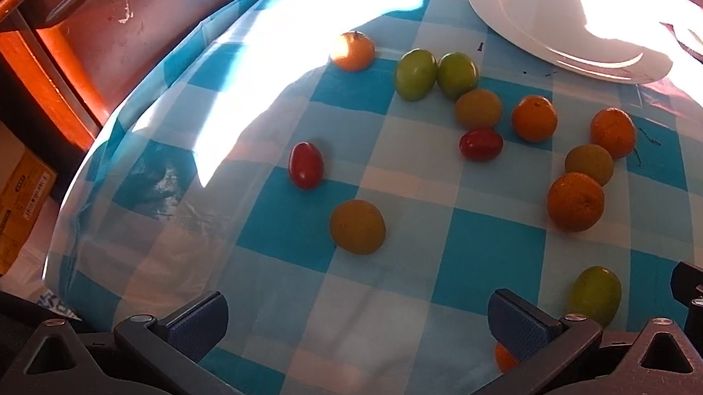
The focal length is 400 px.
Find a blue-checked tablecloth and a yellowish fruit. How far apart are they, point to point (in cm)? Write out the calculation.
Blue-checked tablecloth: pixel (465, 224), depth ≈ 21.7 cm
Yellowish fruit: pixel (356, 227), depth ≈ 19.9 cm
Gap across the image ≈ 6.0 cm
Depth gap = 21.7 - 19.9 = 1.8 cm
Straight-line distance = √(gap across the image² + depth gap²) = √(6.0² + 1.8²) = 6.3 cm
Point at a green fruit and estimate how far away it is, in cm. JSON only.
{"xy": [596, 295], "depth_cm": 16.6}
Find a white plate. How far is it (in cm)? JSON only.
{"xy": [563, 22], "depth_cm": 30.6}
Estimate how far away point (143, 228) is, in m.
0.232
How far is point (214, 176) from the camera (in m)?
0.248
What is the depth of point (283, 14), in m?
0.342
